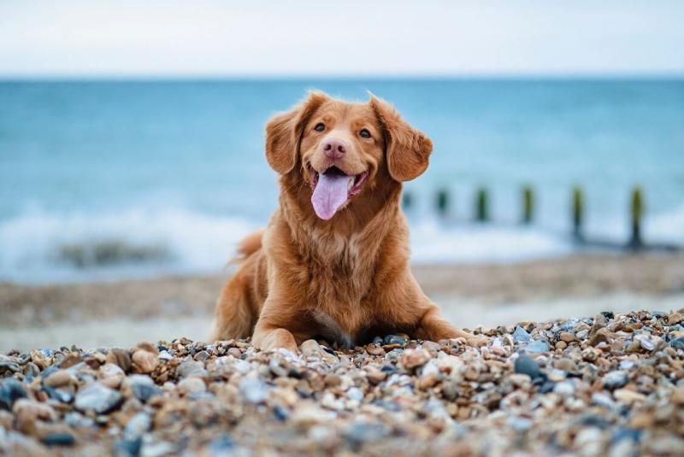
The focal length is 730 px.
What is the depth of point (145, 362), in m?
3.863
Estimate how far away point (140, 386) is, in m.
3.365
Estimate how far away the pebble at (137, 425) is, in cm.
300.0
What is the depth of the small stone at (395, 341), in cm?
498.4
